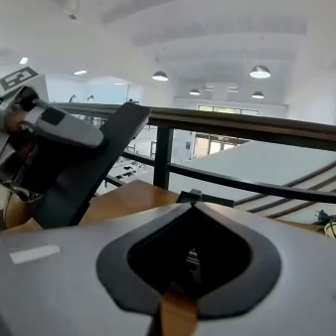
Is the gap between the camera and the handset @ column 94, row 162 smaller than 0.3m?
Yes
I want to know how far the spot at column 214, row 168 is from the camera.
2.07m
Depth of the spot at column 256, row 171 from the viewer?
1.80m
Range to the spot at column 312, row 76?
2.04m
